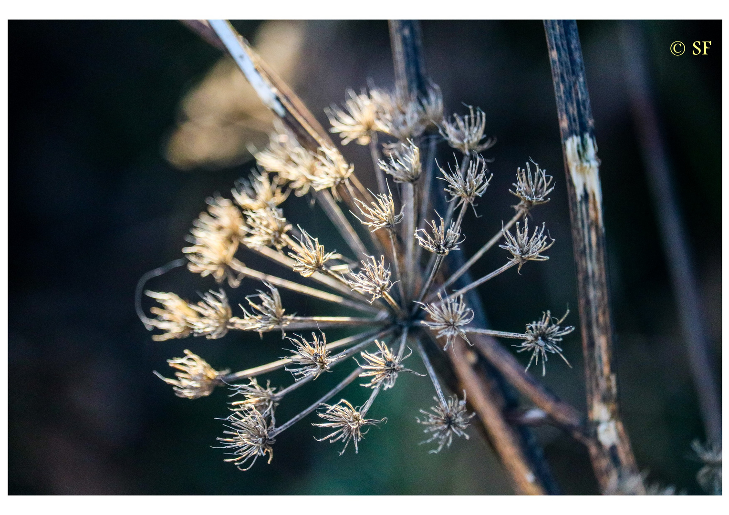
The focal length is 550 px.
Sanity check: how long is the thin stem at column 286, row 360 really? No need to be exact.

Approximately 42 millimeters.

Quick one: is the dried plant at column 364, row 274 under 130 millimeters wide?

Yes.

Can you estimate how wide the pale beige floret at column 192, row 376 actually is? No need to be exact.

Approximately 11 millimeters.

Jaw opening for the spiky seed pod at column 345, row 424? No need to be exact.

Approximately 16 millimeters.

